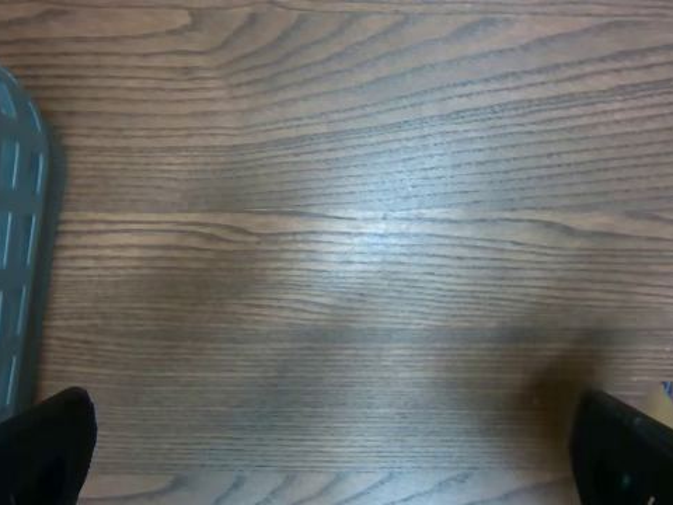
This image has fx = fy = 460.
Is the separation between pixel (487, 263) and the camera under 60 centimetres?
yes
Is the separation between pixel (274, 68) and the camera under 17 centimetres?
no
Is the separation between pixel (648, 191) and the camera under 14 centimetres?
no
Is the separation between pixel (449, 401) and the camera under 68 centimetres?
yes
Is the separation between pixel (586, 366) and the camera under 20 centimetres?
no
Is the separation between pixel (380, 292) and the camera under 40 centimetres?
yes
